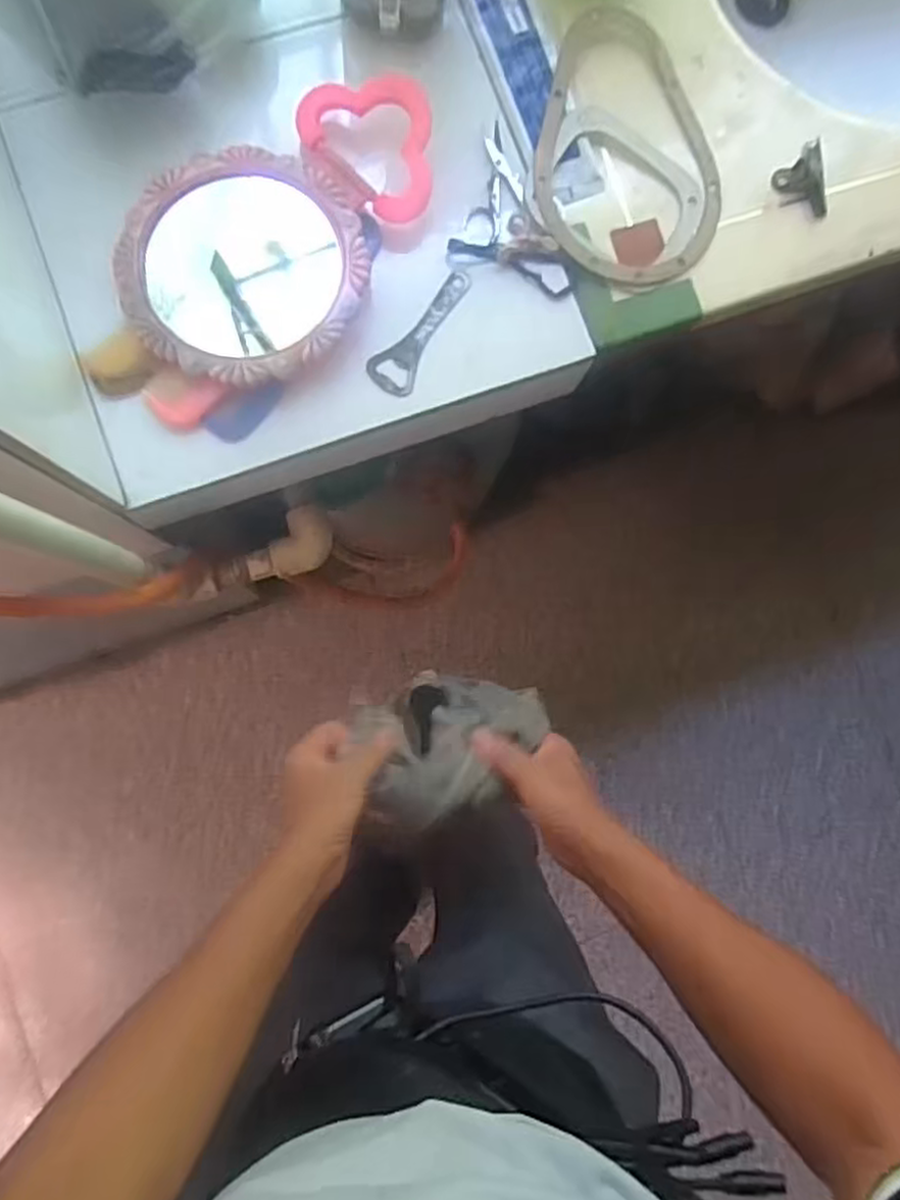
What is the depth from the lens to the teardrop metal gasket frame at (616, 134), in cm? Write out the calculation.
Edge pixels: (575, 19), (681, 277)
True size across the view ≈ 21.2 cm
Apparent size = √((681 − 575)² + (277 − 19)²) = 279 px
Focal length ≈ 730 px
Depth = focal length × true size ÷ apparent size = 730 × 21.2 ÷ 279 = 55.5 cm
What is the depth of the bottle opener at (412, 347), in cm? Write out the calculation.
Edge pixels: (471, 278), (373, 382)
True size across the view ≈ 10.4 cm
Apparent size = √((471 − 373)² + (382 − 278)²) = 143 px
Depth = focal length × true size ÷ apparent size = 730 × 10.4 ÷ 143 = 53.1 cm
